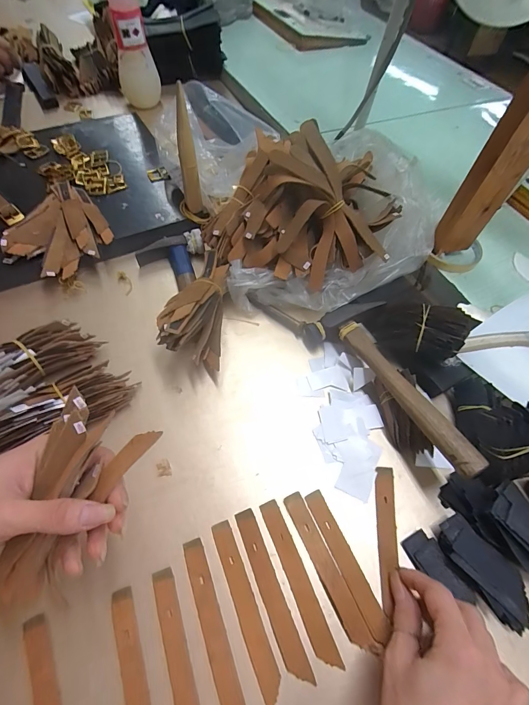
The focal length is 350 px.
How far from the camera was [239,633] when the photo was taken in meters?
0.269

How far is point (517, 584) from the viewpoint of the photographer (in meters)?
0.277

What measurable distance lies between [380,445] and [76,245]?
421 mm

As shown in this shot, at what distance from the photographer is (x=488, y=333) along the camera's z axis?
1.304ft

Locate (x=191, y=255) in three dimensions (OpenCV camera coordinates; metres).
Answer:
(-0.100, -0.132, 0.476)

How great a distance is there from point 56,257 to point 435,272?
1.554ft

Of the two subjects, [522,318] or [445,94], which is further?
[445,94]

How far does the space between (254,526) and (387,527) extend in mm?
120

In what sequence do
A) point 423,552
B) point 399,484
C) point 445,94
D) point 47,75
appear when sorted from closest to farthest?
point 423,552 → point 399,484 → point 47,75 → point 445,94

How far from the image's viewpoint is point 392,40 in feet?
1.443

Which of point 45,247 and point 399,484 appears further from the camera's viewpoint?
point 45,247

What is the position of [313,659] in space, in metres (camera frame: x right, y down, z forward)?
(0.037, 0.233, 0.265)

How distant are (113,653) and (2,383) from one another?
0.250 m

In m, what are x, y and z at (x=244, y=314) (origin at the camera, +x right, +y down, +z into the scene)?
(-0.024, -0.046, 0.424)

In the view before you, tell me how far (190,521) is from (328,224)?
1.123ft

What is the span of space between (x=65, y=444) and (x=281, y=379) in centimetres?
21.8

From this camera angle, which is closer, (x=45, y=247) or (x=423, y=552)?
(x=423, y=552)

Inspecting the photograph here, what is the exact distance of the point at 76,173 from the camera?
500 mm

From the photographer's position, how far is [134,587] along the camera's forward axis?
28.0cm

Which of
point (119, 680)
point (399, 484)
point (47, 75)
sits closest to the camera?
point (119, 680)

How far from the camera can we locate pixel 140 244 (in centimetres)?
46.1

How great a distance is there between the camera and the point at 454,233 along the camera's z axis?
1.395ft

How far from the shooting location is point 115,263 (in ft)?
1.508
